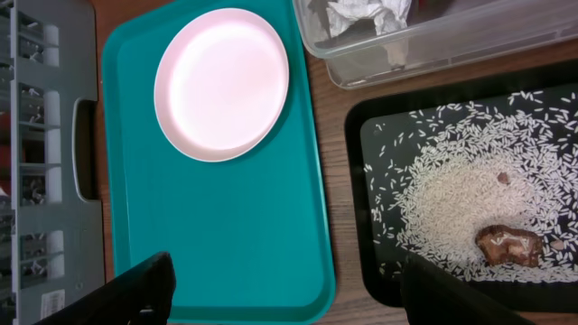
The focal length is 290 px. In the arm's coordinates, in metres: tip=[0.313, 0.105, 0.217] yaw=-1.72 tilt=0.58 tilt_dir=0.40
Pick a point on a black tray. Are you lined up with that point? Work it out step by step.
Black tray: at (530, 297)
Where the gripper would land: (356, 207)
Error right in the picture ≈ 0.146 m
Error up in the picture ≈ -0.072 m
Picture right, in the arm's axes = (cos(yaw), sin(yaw)) = (cos(-1.72), sin(-1.72)) = (-0.149, -0.989)
Picture up, in the arm's axes = (-sin(yaw), cos(yaw)) = (0.989, -0.149)
Move = error right × picture right + error up × picture up = 0.146 × (-0.149, -0.989) + (-0.072) × (0.989, -0.149) = (-0.093, -0.134) m
New position = tip + move = (0.313, 0.105) + (-0.093, -0.134) = (0.220, -0.029) m
Length of the move = √((-0.093)² + (-0.134)²) = 0.163 m
Lined up (within 0.02 m)? 0.163 ≥ 0.02, so no
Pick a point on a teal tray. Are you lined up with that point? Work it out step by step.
Teal tray: at (231, 213)
Where the gripper would land: (356, 207)
Error right in the picture ≈ -0.149 m
Error up in the picture ≈ -0.014 m
Picture right, in the arm's axes = (cos(yaw), sin(yaw)) = (cos(-1.72), sin(-1.72)) = (-0.149, -0.989)
Picture up, in the arm's axes = (-sin(yaw), cos(yaw)) = (0.989, -0.149)
Move = error right × picture right + error up × picture up = -0.149 × (-0.149, -0.989) + (-0.014) × (0.989, -0.149) = (0.008, 0.149) m
New position = tip + move = (0.313, 0.105) + (0.008, 0.149) = (0.321, 0.254) m
Length of the move = √(0.008² + 0.149²) = 0.149 m
Lined up (within 0.02 m)? 0.149 ≥ 0.02, so no
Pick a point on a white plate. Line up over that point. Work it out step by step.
White plate: at (221, 82)
Where the gripper would land: (356, 207)
Error right in the picture ≈ -0.164 m
Error up in the picture ≈ 0.147 m
Picture right, in the arm's axes = (cos(yaw), sin(yaw)) = (cos(-1.72), sin(-1.72)) = (-0.149, -0.989)
Picture up, in the arm's axes = (-sin(yaw), cos(yaw)) = (0.989, -0.149)
Move = error right × picture right + error up × picture up = -0.164 × (-0.149, -0.989) + 0.147 × (0.989, -0.149) = (0.170, 0.140) m
New position = tip + move = (0.313, 0.105) + (0.170, 0.140) = (0.483, 0.245) m
Length of the move = √(0.170² + 0.140²) = 0.220 m
Lined up before moving (within 0.02 m)? 0.220 ≥ 0.02, so no
